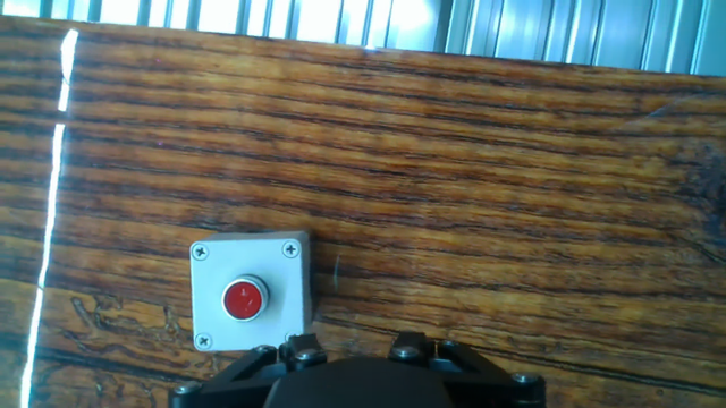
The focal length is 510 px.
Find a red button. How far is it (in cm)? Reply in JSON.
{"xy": [243, 295], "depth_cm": 31.8}
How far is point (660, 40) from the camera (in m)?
0.40
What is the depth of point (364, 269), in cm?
40.9
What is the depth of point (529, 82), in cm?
39.8
